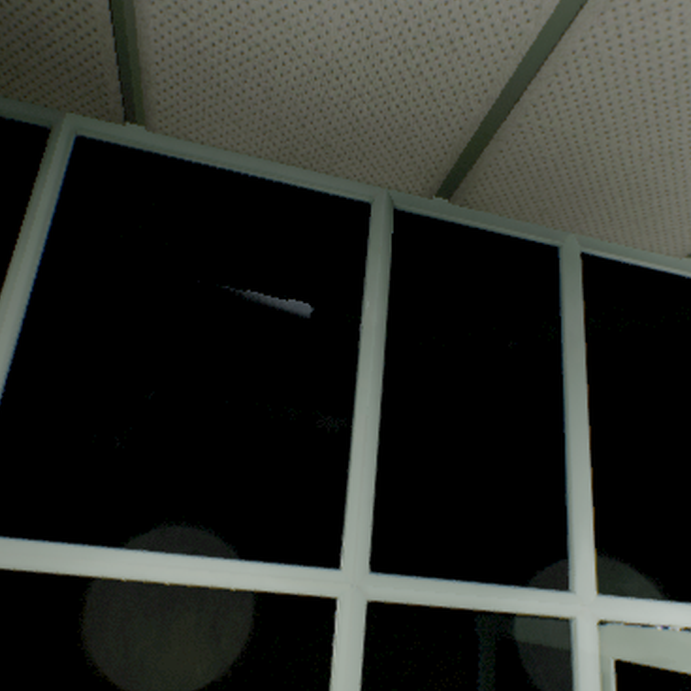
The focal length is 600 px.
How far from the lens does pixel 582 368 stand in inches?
78.7

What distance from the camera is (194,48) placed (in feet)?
5.30

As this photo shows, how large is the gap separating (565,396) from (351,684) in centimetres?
110

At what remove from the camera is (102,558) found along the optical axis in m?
1.45

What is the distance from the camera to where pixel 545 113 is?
1.70 m

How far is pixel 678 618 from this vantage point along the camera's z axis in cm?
176

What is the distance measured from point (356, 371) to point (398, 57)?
85 centimetres

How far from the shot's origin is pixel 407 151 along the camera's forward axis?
6.21ft

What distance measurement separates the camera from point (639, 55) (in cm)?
151

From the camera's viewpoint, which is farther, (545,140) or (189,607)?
(545,140)

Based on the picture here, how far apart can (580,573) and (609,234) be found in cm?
119

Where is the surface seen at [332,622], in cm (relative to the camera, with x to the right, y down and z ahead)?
(-3, 74, 155)

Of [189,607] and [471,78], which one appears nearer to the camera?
[189,607]

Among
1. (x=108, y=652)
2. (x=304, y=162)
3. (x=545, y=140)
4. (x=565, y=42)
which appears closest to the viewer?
(x=108, y=652)

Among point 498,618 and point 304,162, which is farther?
point 304,162

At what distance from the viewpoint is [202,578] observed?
1.49 m

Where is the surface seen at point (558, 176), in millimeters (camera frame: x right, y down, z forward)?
(671, -524, 1929)

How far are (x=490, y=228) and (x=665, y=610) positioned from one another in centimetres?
134

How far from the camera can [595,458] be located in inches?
75.6

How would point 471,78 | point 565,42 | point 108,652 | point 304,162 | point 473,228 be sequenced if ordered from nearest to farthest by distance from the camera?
point 108,652, point 565,42, point 471,78, point 304,162, point 473,228

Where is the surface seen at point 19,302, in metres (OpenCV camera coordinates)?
(-0.87, -0.11, 1.63)

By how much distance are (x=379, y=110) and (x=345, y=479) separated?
1049mm

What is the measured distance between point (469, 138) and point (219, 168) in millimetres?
782
